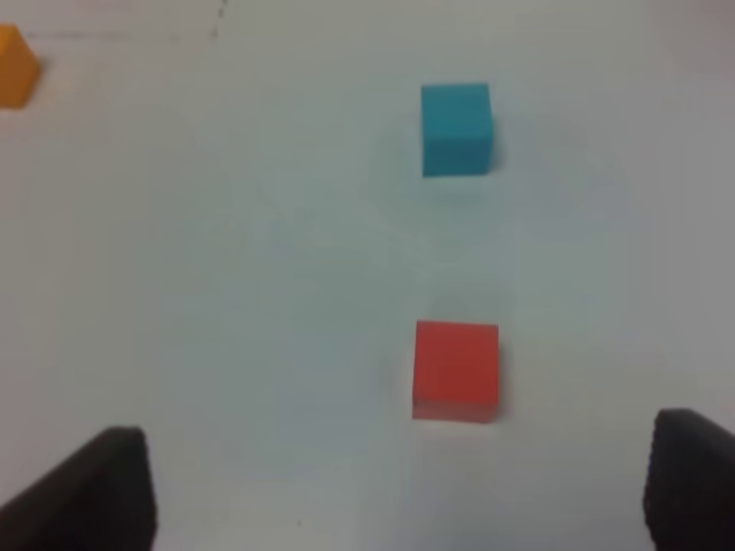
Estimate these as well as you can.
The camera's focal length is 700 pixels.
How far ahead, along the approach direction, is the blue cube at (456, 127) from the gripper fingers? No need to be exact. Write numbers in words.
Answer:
thirty centimetres
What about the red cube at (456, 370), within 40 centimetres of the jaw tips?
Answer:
yes
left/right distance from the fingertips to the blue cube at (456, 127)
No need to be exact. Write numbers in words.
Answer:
right by six centimetres
